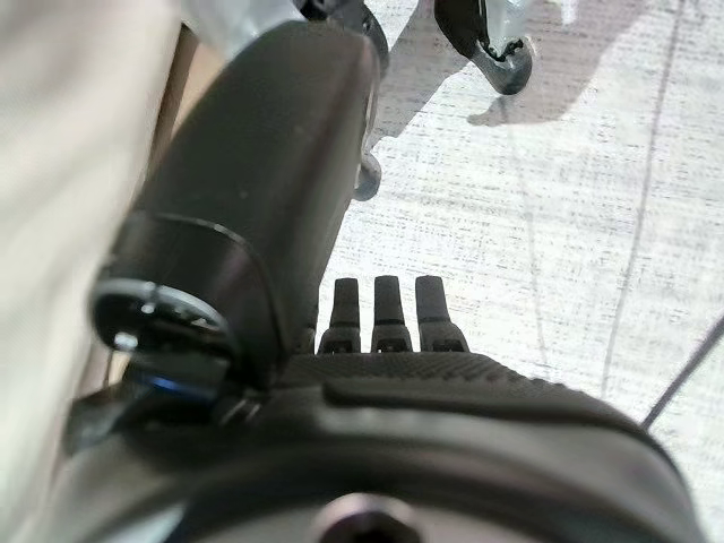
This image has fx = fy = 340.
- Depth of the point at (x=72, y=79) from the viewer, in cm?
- 33.5 cm
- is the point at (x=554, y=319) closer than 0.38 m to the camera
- no
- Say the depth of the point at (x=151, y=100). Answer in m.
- 0.397 m
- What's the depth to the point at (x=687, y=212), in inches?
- 20.6 in
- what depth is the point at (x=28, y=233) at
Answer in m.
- 0.350 m
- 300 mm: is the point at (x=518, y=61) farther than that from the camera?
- yes
